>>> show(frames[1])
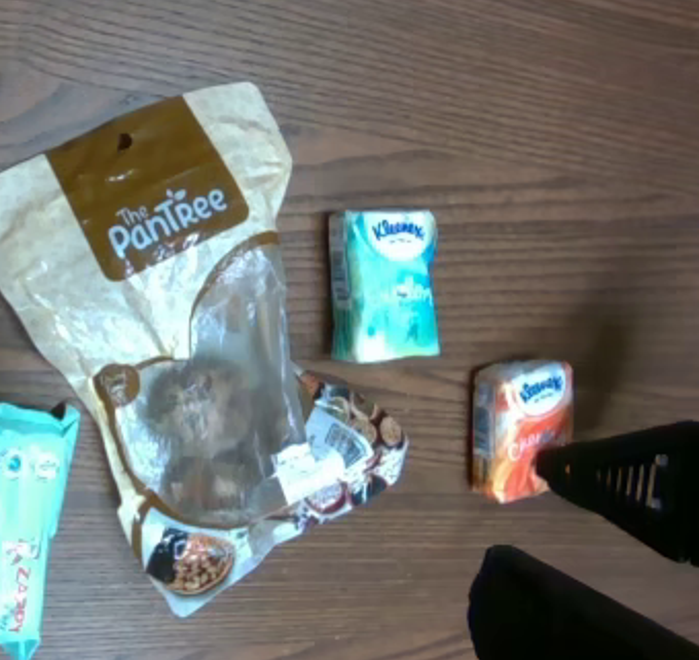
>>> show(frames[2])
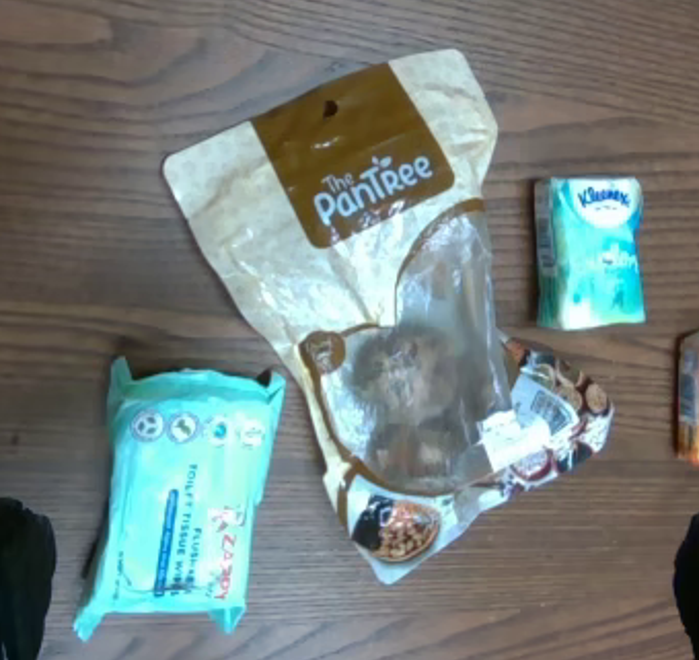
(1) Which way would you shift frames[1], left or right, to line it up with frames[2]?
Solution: right
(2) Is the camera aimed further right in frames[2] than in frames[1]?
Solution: no
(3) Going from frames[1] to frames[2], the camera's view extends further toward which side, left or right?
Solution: left
